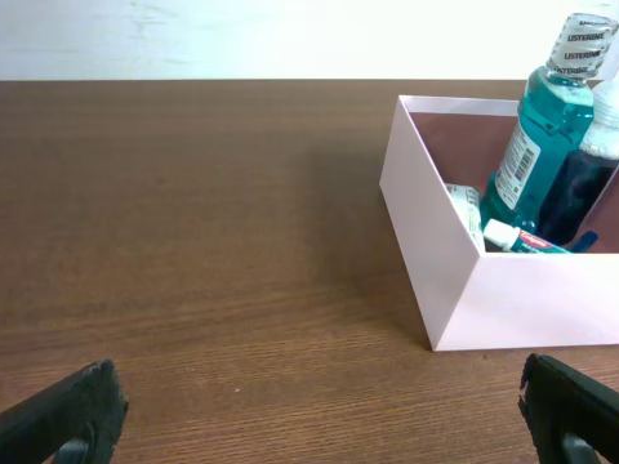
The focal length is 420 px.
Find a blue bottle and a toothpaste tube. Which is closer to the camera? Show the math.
Blue bottle: pixel (556, 102), depth ≈ 28.3 cm
Toothpaste tube: pixel (516, 240), depth ≈ 31.9 cm
Compare the depths: 28.3 < 31.9
Closer to the camera: blue bottle
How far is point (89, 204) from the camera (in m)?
0.358
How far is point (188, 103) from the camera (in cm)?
51.3
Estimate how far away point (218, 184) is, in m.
0.395
